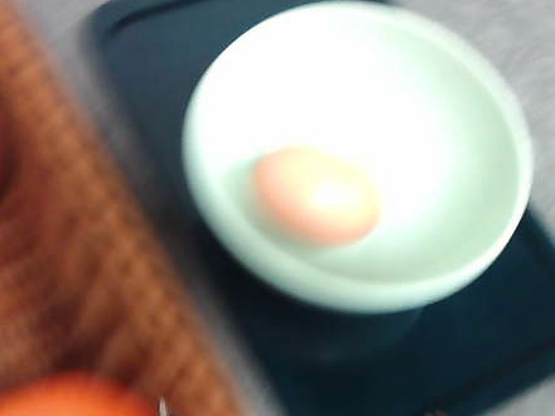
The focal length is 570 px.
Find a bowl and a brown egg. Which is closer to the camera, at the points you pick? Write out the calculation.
Bowl: at (361, 81), depth ≈ 28.5 cm
Brown egg: at (322, 199), depth ≈ 25.4 cm
Compare the depths: 25.4 < 28.5
Answer: brown egg
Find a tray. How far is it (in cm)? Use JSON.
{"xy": [356, 380], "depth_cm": 26.3}
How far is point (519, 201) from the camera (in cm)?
24.1
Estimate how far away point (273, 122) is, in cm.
27.7
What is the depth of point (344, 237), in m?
0.263
